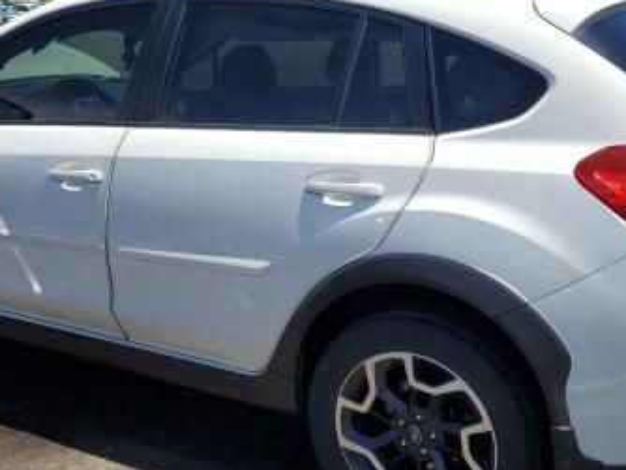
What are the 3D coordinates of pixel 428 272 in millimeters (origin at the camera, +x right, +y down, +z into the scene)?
(324, 106, 2732)

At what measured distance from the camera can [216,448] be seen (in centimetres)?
371

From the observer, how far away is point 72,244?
140 inches

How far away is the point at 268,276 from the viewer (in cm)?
307

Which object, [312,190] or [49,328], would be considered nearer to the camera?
[312,190]

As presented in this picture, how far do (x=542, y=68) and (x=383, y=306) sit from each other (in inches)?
32.7

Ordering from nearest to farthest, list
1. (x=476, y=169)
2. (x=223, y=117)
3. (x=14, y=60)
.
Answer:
(x=476, y=169) < (x=223, y=117) < (x=14, y=60)

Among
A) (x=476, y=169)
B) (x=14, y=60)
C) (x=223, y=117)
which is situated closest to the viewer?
(x=476, y=169)

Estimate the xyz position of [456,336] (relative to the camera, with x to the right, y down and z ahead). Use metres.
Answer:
(0.41, 0.29, 2.76)

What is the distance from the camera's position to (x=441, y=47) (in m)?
2.90

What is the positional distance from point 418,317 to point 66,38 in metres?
1.93

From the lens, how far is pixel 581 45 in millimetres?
2743

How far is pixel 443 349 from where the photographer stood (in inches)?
110

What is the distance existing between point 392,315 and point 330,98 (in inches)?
28.4

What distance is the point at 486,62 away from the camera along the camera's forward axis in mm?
2827

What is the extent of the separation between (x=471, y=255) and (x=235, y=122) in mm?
994

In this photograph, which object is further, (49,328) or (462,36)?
(49,328)

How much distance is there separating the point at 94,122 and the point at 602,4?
1803mm

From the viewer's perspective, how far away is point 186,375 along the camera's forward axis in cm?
340

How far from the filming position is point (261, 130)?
3155mm

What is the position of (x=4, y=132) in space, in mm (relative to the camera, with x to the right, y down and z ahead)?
(-1216, -406, 3786)

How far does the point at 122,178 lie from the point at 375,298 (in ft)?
3.39

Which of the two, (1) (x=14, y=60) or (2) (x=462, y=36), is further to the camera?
(1) (x=14, y=60)
